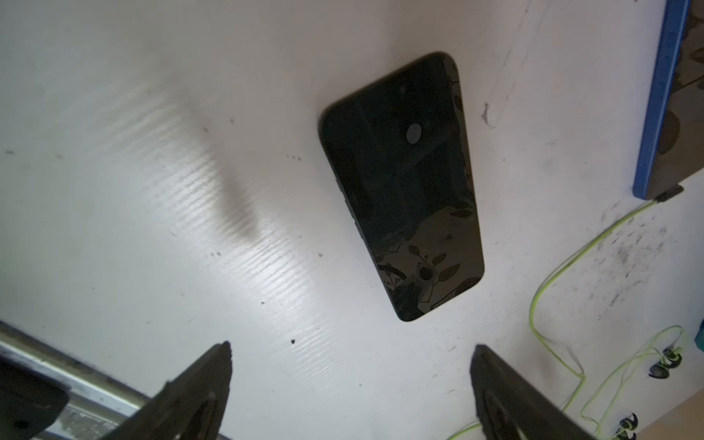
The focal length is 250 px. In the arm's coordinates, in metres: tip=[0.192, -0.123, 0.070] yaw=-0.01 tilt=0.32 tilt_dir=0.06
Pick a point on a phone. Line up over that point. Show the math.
Phone: pixel (392, 132)
Where the gripper would land: (319, 265)
Error right in the image ≈ 0.038 m
Error up in the image ≈ 0.070 m
Image right, in the arm's axes = (cos(yaw), sin(yaw)) = (cos(-0.01), sin(-0.01)) = (1.000, -0.010)
Image up, in the arm's axes = (-sin(yaw), cos(yaw)) = (0.010, 1.000)
Move = error right × image right + error up × image up = 0.038 × (1.000, -0.010) + 0.070 × (0.010, 1.000) = (0.039, 0.070) m
New position = tip + move = (0.192, -0.123) + (0.039, 0.070) = (0.231, -0.053) m
Length of the move = √(0.039² + 0.070²) = 0.080 m
Already lined up (within 0.02 m)? 0.080 ≥ 0.02, so no
